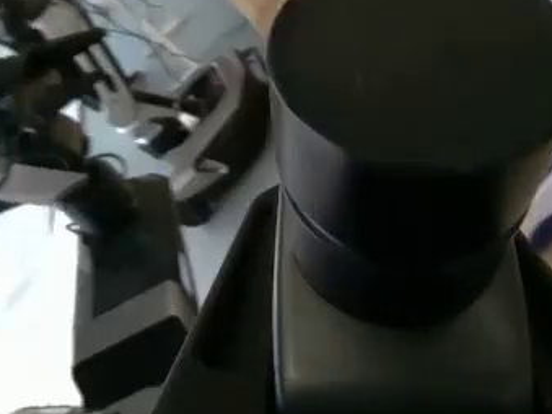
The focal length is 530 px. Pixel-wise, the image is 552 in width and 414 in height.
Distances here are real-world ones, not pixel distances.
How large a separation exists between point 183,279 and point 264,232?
0.54 meters

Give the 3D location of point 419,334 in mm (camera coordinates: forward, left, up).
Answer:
(75, -21, -19)

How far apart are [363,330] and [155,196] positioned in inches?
26.97

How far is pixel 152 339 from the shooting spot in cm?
58.9

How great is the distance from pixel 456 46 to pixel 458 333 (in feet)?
0.13

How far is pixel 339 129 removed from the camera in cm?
5.3

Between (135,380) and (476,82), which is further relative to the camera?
(135,380)

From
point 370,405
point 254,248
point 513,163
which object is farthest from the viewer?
point 254,248

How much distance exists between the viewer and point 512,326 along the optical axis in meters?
0.07

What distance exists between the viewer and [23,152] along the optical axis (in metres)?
0.62

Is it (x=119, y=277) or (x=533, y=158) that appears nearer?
(x=533, y=158)

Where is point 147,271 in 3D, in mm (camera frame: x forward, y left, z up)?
(656, 153, -79)

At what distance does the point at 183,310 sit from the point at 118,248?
159mm

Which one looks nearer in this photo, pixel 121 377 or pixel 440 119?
pixel 440 119

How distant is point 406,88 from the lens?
5.4 centimetres

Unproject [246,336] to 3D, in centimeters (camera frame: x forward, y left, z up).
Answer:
(8.6, 0.4, -2.1)

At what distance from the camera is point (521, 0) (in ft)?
0.20

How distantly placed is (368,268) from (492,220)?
0.053 feet

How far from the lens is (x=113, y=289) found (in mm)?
664

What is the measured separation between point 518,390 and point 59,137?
2.077 feet

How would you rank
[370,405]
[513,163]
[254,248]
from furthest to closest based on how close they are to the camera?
[254,248] → [370,405] → [513,163]

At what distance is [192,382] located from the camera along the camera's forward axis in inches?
3.12

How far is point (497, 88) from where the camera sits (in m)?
0.05
